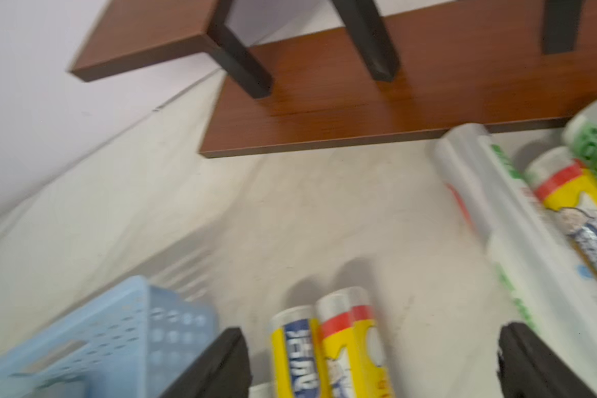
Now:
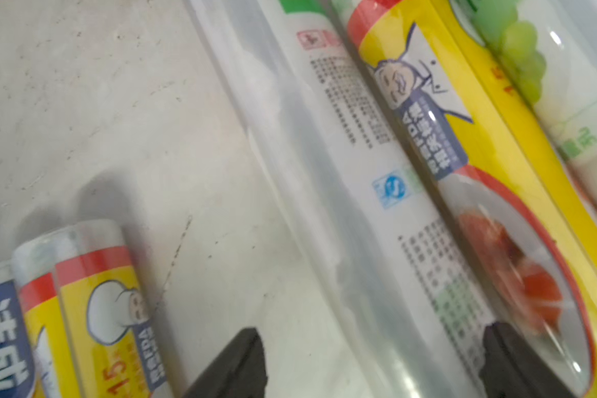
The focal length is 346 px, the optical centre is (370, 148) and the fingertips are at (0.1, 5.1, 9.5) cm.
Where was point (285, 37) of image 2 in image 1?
[516, 190]
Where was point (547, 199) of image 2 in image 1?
out of view
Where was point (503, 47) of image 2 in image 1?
out of view
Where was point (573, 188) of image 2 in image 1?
out of view
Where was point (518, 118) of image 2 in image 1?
out of view
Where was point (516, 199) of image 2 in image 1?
out of view
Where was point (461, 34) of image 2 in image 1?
out of view
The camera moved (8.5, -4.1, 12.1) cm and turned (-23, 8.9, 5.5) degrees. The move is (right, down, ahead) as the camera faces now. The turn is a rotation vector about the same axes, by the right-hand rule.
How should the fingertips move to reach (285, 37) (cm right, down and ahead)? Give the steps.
In image 1: (516, 190)
Lens distortion: small
With the camera's turn undone = (516, 190) rotated by (23, -8.9, -5.5) degrees = (457, 38)
Parallax in x = 457 - 285 = 172 px
Pixels from centre = 457 - 370 = 87 px
Depth = (focal length × move right - pixels from centre × move ahead) / parallax = (346 × 8.5 - 87 × 12.1) / 172 = (2941 - 1052.7) / 172 = 1888.3 / 172 = 11.0 cm
Right of the camera ≈ -2.7 cm
Down from the camera ≈ -3.3 cm
Offset = (right, down, depth) - fingertips = (-2.7, -3.3, 11.0) - (0.1, 5.1, 9.5) = (-2.8, -8.4, 1.5) cm
Between the fingers? no
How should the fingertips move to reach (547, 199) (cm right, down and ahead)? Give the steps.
In image 1: out of view, so can't triangulate
Depth by eye ≈ 9.8 cm
Right of the camera = (x - centre x) × depth / focal length = (547 - 370) × 9.8 / 346 = 5.0 cm
Down from the camera = (y - centre y) × depth / focal length = (199 - 148) × 9.8 / 346 = 1.4 cm
Offset = (right, down, depth) - fingertips = (5.0, 1.4, 9.8) - (0.1, 5.1, 9.5) = (4.9, -3.7, 0.3) cm
Between the fingers? no
